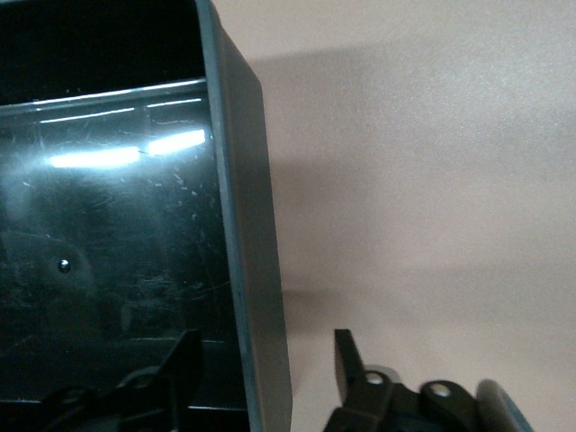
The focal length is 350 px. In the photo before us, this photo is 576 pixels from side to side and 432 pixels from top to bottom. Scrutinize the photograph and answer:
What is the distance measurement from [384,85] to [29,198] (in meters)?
0.245

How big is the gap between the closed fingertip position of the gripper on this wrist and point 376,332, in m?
0.089

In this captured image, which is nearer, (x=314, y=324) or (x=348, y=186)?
(x=348, y=186)

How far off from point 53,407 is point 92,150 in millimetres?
169

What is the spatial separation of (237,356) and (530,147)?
216 mm

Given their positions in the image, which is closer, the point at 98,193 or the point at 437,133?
the point at 437,133

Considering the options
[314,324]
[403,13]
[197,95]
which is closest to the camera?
[403,13]

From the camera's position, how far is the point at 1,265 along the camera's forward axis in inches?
10.06

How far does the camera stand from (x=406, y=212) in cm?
20.3

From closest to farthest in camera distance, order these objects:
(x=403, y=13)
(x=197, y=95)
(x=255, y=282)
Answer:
(x=255, y=282)
(x=403, y=13)
(x=197, y=95)

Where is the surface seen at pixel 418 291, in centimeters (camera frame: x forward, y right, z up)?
(21.2, 7.8, -4.5)

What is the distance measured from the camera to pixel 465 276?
20.6 centimetres

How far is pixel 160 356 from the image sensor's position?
249mm

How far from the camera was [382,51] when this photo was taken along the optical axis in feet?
0.615

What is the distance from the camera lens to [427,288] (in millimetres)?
211

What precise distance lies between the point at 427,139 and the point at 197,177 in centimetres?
13.8

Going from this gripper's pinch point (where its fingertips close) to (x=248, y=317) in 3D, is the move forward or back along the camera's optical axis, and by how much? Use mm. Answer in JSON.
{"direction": "back", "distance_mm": 55}

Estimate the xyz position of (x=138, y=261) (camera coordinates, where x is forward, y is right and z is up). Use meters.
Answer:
(0.236, -0.104, -0.030)

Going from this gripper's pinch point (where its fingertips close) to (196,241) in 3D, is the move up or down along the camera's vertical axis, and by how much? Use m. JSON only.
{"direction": "up", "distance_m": 0.044}

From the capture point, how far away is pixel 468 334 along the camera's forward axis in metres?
0.213

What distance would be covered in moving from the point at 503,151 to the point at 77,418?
0.219 m

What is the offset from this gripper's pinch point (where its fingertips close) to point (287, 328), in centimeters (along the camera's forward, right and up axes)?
(6.6, 0.9, -1.4)

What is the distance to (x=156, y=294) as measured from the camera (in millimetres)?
239

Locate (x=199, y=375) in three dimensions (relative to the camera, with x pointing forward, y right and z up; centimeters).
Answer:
(15.2, -4.0, -6.9)

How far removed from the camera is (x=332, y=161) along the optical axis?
0.669 ft

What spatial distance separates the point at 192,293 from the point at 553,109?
23.7 centimetres

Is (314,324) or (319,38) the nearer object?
(319,38)
